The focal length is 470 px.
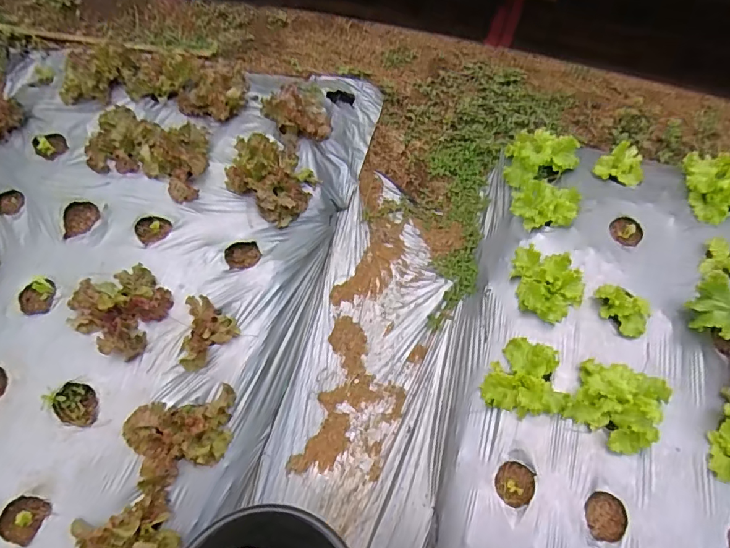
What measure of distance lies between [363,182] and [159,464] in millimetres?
819

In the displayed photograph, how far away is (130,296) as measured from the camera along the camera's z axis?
0.950m

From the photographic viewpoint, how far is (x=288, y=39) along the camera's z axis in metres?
1.452

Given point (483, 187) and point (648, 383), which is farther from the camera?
point (483, 187)

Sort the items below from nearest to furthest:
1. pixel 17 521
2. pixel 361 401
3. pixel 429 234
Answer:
pixel 17 521
pixel 361 401
pixel 429 234

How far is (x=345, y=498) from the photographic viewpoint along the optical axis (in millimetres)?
1006

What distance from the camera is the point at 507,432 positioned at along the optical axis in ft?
3.069

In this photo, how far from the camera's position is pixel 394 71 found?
1425 millimetres

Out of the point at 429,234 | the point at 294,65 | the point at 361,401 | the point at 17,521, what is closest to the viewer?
the point at 17,521

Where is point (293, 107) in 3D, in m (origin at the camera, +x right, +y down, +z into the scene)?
(-0.180, -0.419, 1.179)

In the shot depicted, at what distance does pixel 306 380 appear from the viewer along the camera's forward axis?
1.078 metres

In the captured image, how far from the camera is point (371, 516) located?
0.984 m

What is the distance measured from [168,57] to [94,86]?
0.206m

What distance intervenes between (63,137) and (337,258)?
76.2 centimetres

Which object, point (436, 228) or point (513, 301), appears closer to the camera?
point (513, 301)

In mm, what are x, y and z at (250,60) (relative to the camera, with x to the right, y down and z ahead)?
(-347, -639, 1401)

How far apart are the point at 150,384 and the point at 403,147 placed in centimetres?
88.8

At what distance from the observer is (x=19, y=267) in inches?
39.52

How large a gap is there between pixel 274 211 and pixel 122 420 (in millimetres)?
533

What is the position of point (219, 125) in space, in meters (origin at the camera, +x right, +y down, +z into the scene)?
(-0.360, -0.367, 1.151)

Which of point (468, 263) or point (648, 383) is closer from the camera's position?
point (648, 383)

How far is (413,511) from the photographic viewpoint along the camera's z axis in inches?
37.88

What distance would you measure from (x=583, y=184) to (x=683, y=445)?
61.8 centimetres
